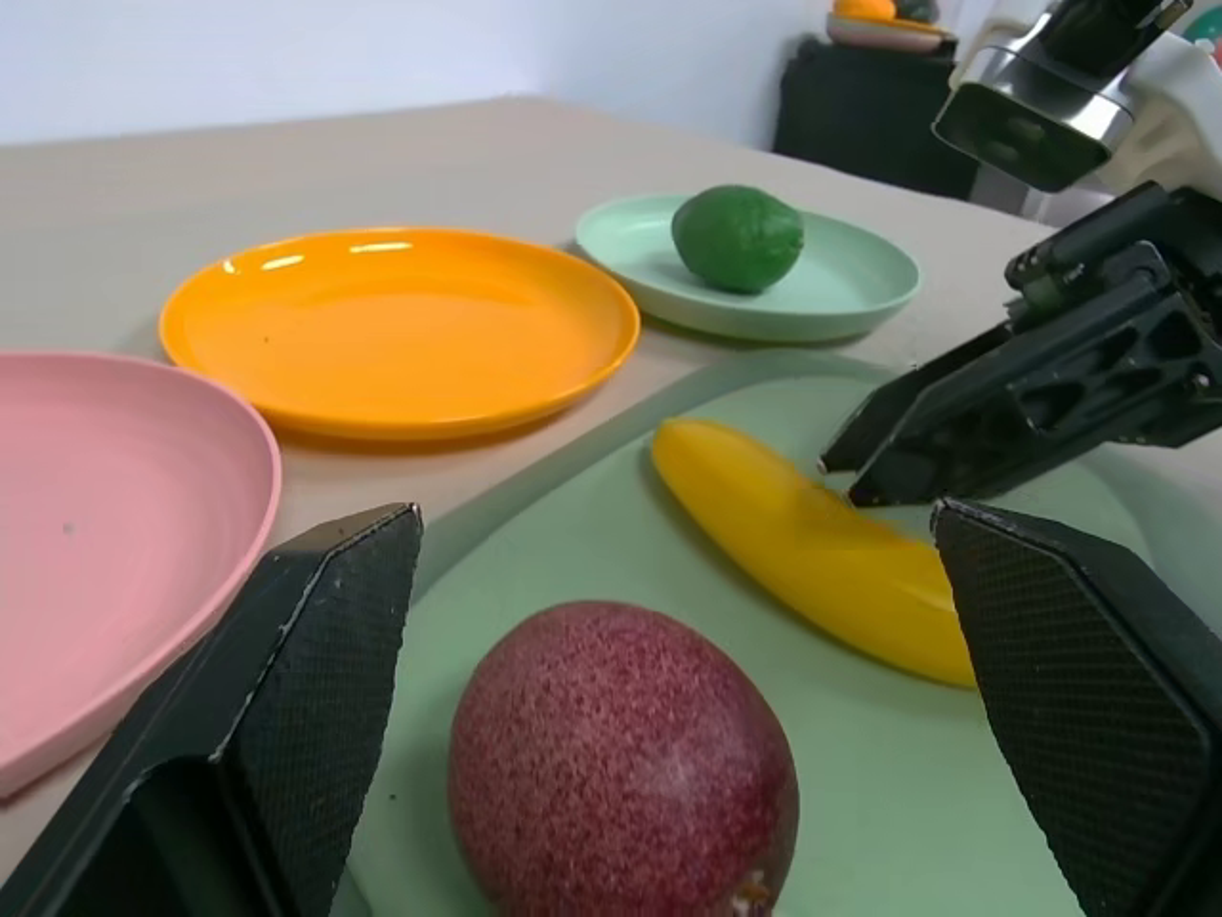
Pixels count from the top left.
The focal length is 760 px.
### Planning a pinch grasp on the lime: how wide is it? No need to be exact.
approximately 0.07 m

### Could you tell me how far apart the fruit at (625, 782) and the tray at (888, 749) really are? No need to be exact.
approximately 0.09 m

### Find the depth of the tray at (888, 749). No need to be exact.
approximately 0.18 m

